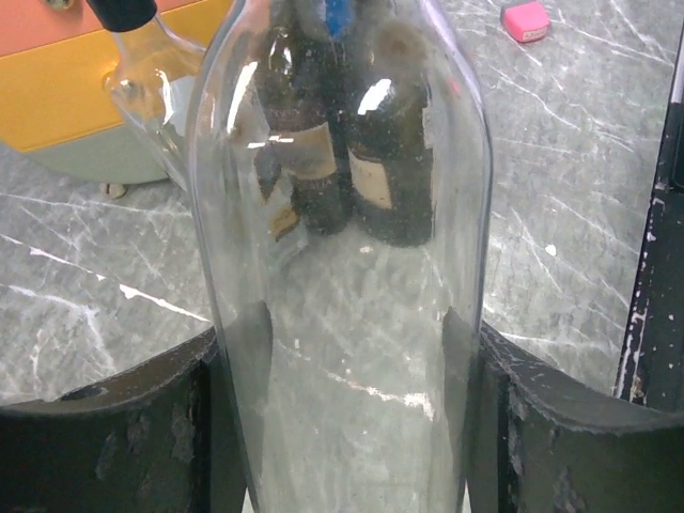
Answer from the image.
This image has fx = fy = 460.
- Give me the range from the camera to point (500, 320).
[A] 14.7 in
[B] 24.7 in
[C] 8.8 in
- [A]
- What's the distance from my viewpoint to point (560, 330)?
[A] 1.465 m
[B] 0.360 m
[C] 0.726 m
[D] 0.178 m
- [B]
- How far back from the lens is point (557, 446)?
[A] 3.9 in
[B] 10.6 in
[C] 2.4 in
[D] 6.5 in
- [C]
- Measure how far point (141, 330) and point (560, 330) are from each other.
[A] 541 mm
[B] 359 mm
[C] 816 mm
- [B]
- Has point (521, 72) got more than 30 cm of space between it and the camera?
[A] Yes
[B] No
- [A]
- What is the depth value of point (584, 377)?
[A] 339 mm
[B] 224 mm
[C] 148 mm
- [A]
